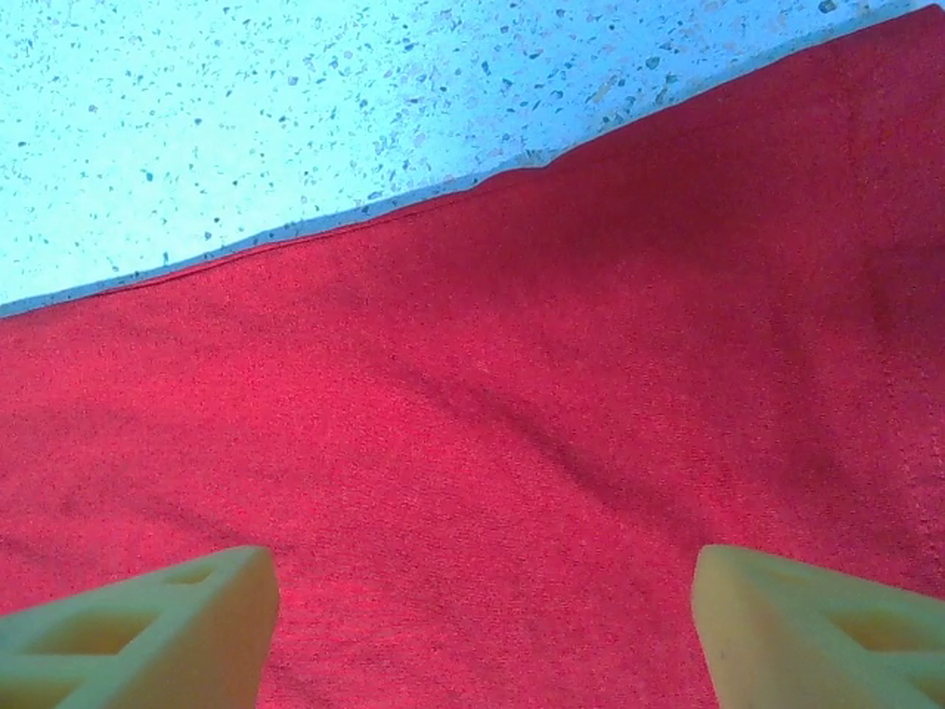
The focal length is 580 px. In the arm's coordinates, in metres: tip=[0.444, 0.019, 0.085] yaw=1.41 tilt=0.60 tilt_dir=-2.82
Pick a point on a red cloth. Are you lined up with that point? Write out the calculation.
Red cloth: at (483, 406)
Where the gripper would land if lowered vertically: (559, 500)
Offset right in the image ≈ -0.021 m
Offset up in the image ≈ 0.026 m
Image right, in the arm's axes = (cos(yaw), sin(yaw)) = (cos(1.41), sin(1.41)) = (0.160, 0.987)
Image up, in the arm's axes = (-sin(yaw), cos(yaw)) = (-0.987, 0.160)
Move = offset right * image right + offset up * image up = -0.021 * (0.160, 0.987) + 0.026 * (-0.987, 0.160) = (-0.029, -0.017) m
New position = tip + move = (0.444, 0.019) + (-0.029, -0.017) = (0.415, 0.002) m
Distance to move = sqrt((-0.029)^2 + (-0.017)^2) = 0.034 m
Lined up (within 0.02 m)? 0.034 >= 0.02, so no
